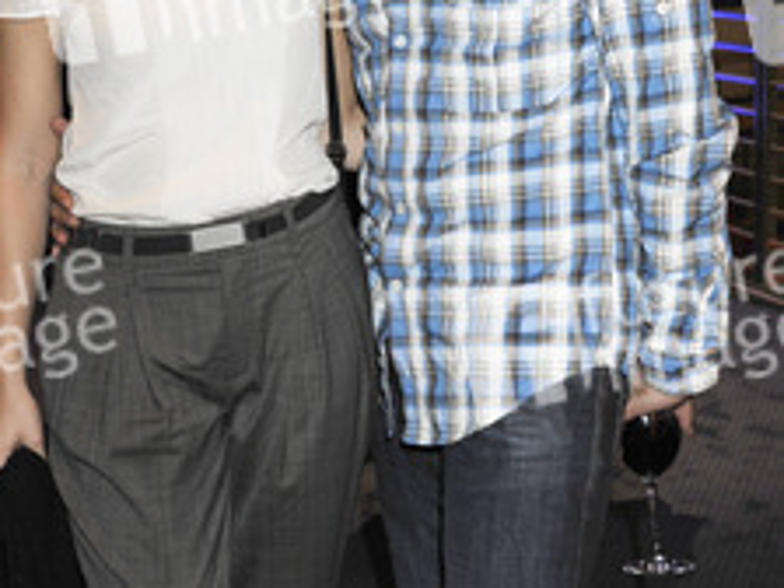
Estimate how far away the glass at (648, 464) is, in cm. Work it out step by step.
Opposite edges: (645, 415), (661, 579)
True size ≈ 17.2 cm
Apparent size = sqrt((661 - 645)^2 + (579 - 415)^2) = 165 px
Focal length ≈ 1560 px
Distance from the camera = focal length * true size / apparent size = 1560 * 17.2 / 165 = 162.6 cm
